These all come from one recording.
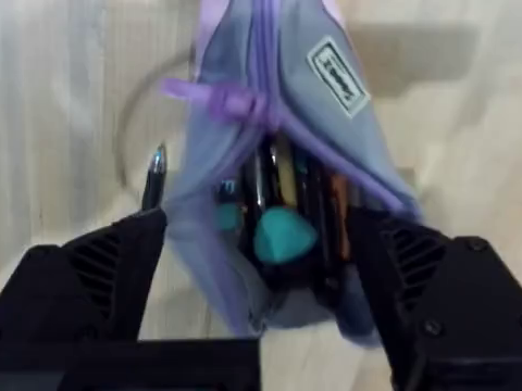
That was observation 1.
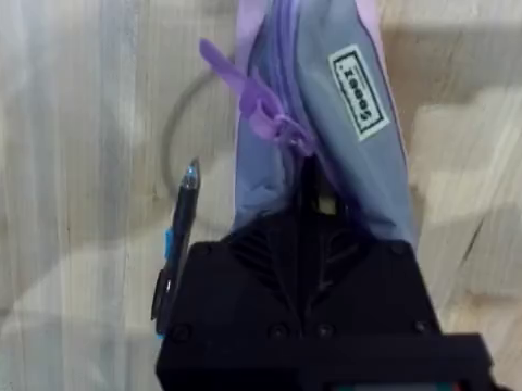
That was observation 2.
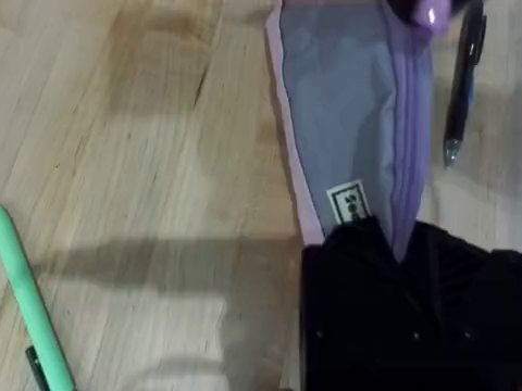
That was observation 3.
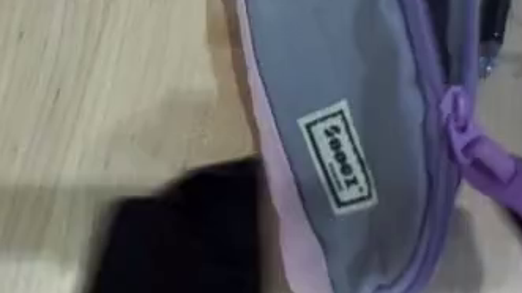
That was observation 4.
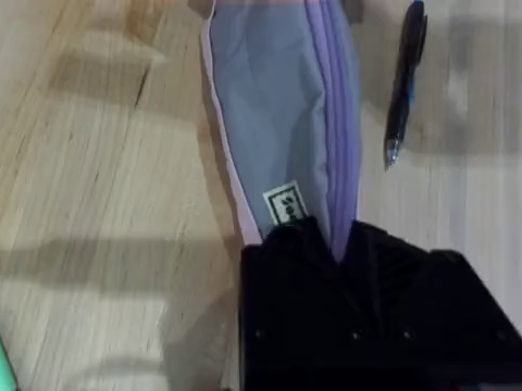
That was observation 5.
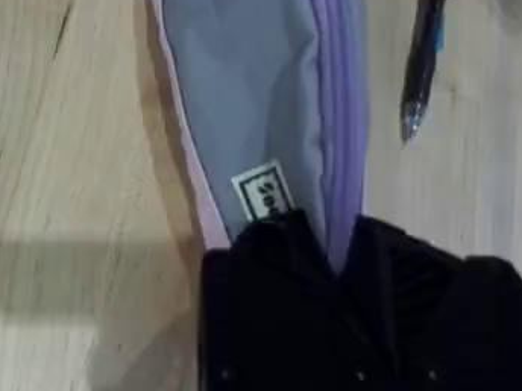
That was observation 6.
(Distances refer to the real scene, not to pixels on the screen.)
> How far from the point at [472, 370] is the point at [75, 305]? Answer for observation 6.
roughly 17.6 cm
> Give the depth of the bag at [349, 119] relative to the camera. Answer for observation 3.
roughly 19.9 cm
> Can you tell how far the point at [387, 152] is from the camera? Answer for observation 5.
roughly 30.0 cm
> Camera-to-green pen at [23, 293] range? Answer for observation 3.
roughly 22.5 cm
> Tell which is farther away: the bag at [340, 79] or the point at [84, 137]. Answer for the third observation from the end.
the point at [84, 137]
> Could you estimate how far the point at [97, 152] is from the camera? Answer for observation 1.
roughly 28.0 cm
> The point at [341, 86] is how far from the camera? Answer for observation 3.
roughly 20.0 cm
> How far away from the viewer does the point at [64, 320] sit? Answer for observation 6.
roughly 23.2 cm
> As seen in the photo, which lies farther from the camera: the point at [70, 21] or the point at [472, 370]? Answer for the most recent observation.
the point at [70, 21]
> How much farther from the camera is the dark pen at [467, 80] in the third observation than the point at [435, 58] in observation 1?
5.6 cm
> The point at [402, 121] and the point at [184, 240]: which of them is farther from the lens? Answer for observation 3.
the point at [184, 240]
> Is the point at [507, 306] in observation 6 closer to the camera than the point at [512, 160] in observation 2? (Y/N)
Y
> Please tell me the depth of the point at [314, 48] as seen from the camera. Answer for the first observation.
roughly 20.0 cm
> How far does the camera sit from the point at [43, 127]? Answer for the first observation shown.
roughly 27.5 cm
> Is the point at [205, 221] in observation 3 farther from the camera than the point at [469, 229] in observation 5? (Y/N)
N
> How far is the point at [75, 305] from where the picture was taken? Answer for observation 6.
roughly 23.4 cm
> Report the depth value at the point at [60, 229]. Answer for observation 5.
roughly 23.1 cm
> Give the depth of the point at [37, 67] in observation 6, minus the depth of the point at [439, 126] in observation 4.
6.8 cm
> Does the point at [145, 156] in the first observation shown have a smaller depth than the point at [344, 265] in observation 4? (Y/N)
N
